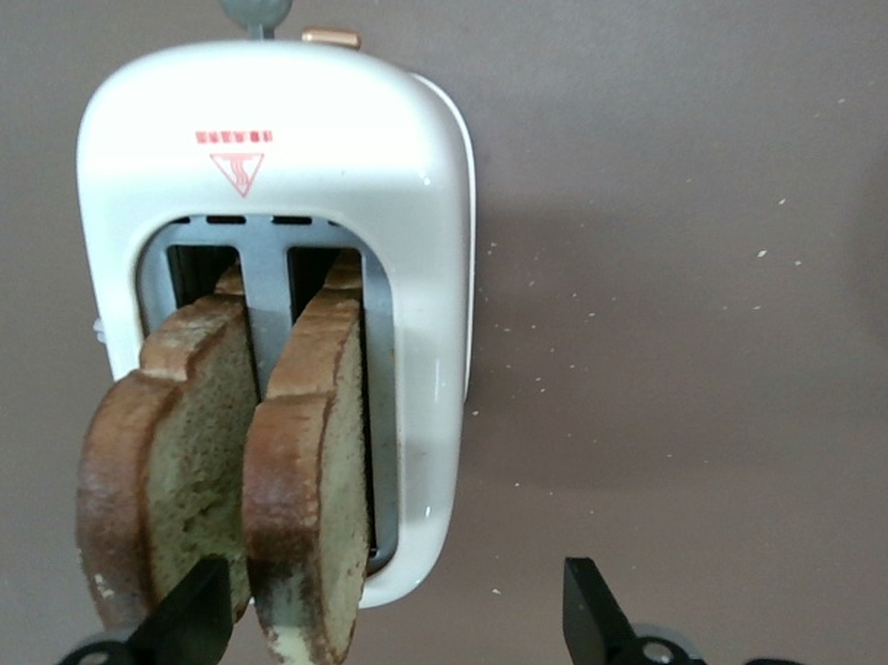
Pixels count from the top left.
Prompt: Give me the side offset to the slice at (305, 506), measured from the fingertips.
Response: 21 mm to the left.

